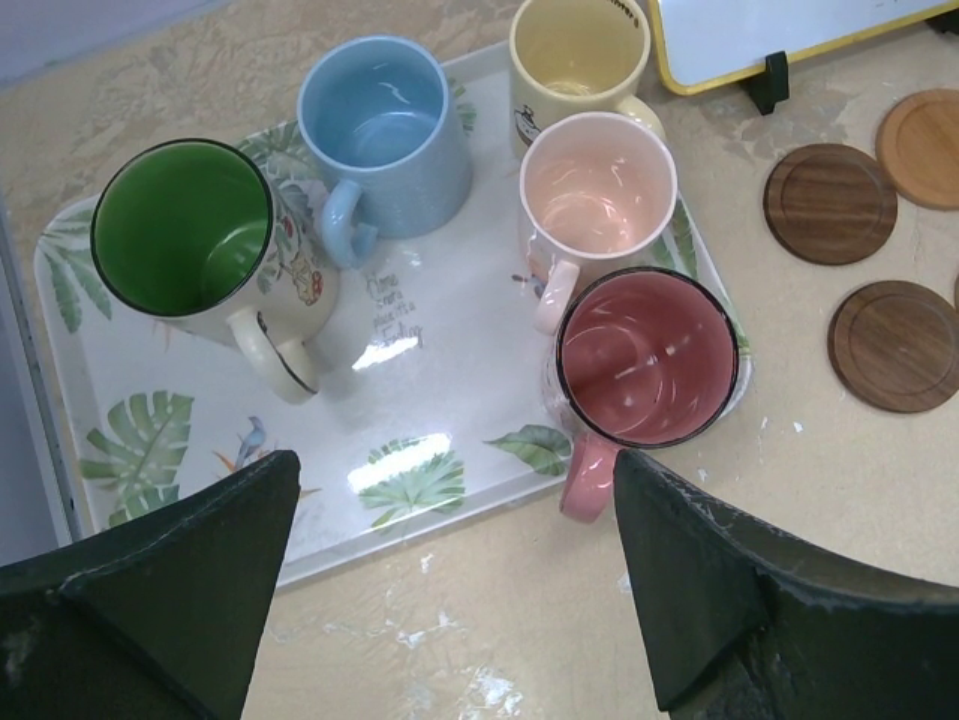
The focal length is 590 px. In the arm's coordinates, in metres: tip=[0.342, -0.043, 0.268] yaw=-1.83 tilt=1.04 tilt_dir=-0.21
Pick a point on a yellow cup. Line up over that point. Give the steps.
Yellow cup: pixel (577, 51)
Going straight down, the gripper lands at: (500, 479)
Gap right in the image ≈ 0.057 m
Gap up in the image ≈ 0.277 m
Image right, in the arm's axes = (cos(yaw), sin(yaw)) = (cos(-1.83), sin(-1.83)) = (-0.256, -0.967)
Image up, in the arm's axes = (-sin(yaw), cos(yaw)) = (0.967, -0.256)
Move = gap right · image right + gap up · image up = 0.057 · (-0.256, -0.967) + 0.277 · (0.967, -0.256) = (0.253, -0.126) m
Target = tip + move = (0.342, -0.043) + (0.253, -0.126) = (0.595, -0.169) m
Length of the move = √(0.253² + (-0.126)²) = 0.283 m
Already lined up (within 0.02 m)? 0.283 ≥ 0.02, so no
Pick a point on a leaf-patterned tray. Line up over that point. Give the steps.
Leaf-patterned tray: pixel (424, 434)
Going straight down, the gripper lands at: (500, 479)
Gap right in the image ≈ -0.050 m
Gap up in the image ≈ 0.030 m
Image right, in the arm's axes = (cos(yaw), sin(yaw)) = (cos(-1.83), sin(-1.83)) = (-0.256, -0.967)
Image up, in the arm's axes = (-sin(yaw), cos(yaw)) = (0.967, -0.256)
Move = gap right · image right + gap up · image up = -0.050 · (-0.256, -0.967) + 0.030 · (0.967, -0.256) = (0.042, 0.041) m
Target = tip + move = (0.342, -0.043) + (0.042, 0.041) = (0.384, -0.002) m
Length of the move = √(0.042² + 0.041²) = 0.059 m
Already lined up (within 0.02 m)? 0.059 ≥ 0.02, so no
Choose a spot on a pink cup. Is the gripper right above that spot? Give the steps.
Pink cup: pixel (645, 363)
Going straight down, the gripper lands at: (500, 479)
Gap right in the image ≈ 0.097 m
Gap up in the image ≈ 0.074 m
Image right, in the arm's axes = (cos(yaw), sin(yaw)) = (cos(-1.83), sin(-1.83)) = (-0.256, -0.967)
Image up, in the arm's axes = (-sin(yaw), cos(yaw)) = (0.967, -0.256)
Move = gap right · image right + gap up · image up = 0.097 · (-0.256, -0.967) + 0.074 · (0.967, -0.256) = (0.047, -0.113) m
Target = tip + move = (0.342, -0.043) + (0.047, -0.113) = (0.389, -0.156) m
Length of the move = √(0.047² + (-0.113)²) = 0.122 m
Lined up (within 0.02 m)? 0.122 ≥ 0.02, so no
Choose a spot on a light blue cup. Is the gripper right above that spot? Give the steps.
Light blue cup: pixel (381, 128)
Going straight down, the gripper lands at: (500, 479)
Gap right in the image ≈ -0.083 m
Gap up in the image ≈ 0.250 m
Image right, in the arm's axes = (cos(yaw), sin(yaw)) = (cos(-1.83), sin(-1.83)) = (-0.256, -0.967)
Image up, in the arm's axes = (-sin(yaw), cos(yaw)) = (0.967, -0.256)
Move = gap right · image right + gap up · image up = -0.083 · (-0.256, -0.967) + 0.250 · (0.967, -0.256) = (0.263, 0.016) m
Target = tip + move = (0.342, -0.043) + (0.263, 0.016) = (0.605, -0.027) m
Length of the move = √(0.263² + 0.016²) = 0.263 m
Lined up (within 0.02 m)? 0.263 ≥ 0.02, so no
